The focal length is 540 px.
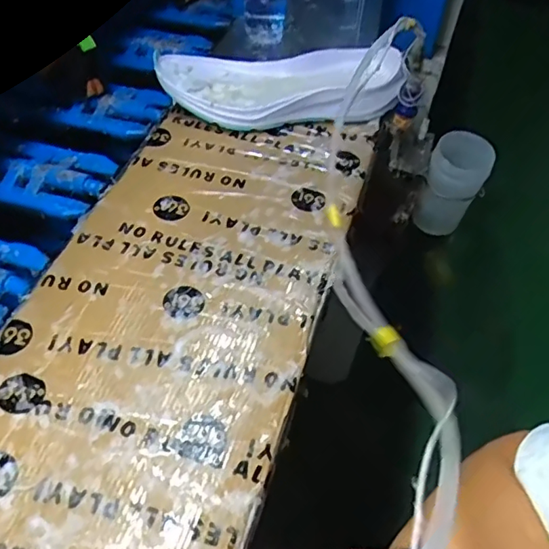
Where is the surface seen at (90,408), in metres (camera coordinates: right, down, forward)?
(-0.132, 0.096, 0.388)

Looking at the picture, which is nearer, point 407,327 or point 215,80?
point 215,80

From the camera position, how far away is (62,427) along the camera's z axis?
1.244 ft

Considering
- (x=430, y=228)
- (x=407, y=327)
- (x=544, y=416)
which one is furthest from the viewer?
(x=544, y=416)

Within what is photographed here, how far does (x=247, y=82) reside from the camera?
61.9cm

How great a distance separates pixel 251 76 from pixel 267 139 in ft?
0.317

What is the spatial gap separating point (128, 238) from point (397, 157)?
0.350m

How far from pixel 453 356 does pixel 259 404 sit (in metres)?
1.107

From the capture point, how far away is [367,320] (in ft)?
1.198

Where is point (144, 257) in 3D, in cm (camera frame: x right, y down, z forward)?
(-11.5, -1.5, 47.6)

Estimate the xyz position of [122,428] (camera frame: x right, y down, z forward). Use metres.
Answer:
(-0.107, 0.108, 0.381)

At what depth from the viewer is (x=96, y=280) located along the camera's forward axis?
1.500ft

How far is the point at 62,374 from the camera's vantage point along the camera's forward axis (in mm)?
404

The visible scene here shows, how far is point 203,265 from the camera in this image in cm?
47.3

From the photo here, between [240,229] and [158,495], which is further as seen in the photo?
[240,229]

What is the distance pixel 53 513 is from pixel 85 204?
1.056 ft

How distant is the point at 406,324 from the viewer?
1.334 meters

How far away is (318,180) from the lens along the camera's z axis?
0.544 metres

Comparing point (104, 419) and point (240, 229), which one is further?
point (240, 229)

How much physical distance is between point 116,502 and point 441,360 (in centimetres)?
114.1

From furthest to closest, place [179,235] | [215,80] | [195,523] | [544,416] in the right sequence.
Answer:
[544,416]
[215,80]
[179,235]
[195,523]

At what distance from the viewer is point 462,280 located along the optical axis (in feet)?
5.469

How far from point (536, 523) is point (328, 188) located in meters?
0.365
